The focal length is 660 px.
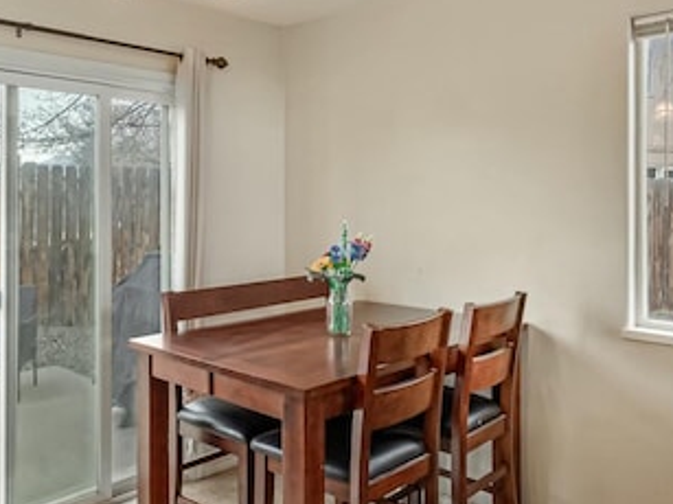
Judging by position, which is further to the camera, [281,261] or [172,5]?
[281,261]

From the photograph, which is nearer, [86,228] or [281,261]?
[86,228]

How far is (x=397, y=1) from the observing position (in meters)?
3.23

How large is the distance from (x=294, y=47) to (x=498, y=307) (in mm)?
2073

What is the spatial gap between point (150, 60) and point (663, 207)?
236 cm

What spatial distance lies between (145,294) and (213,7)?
1551mm

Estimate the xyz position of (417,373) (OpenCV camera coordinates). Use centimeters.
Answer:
(26, 40, 227)

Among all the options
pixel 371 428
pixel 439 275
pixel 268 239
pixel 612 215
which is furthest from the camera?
pixel 268 239

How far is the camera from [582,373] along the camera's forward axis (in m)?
2.75

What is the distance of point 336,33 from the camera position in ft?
11.5

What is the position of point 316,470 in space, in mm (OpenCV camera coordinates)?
(-64, 622, 1934)

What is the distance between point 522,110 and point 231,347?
1.59m

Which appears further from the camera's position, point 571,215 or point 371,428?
point 571,215

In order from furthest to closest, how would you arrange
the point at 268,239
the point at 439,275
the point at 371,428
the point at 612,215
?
the point at 268,239, the point at 439,275, the point at 612,215, the point at 371,428

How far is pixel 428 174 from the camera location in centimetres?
318

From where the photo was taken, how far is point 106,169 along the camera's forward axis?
3.00m

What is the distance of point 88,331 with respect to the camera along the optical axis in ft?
9.91

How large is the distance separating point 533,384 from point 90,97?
2.35 metres

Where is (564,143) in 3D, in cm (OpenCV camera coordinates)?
(92, -45, 274)

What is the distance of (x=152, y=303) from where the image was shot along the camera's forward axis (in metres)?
3.29

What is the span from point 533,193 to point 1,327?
92.0 inches

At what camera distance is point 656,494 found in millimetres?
2589

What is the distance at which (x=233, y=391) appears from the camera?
2121 mm
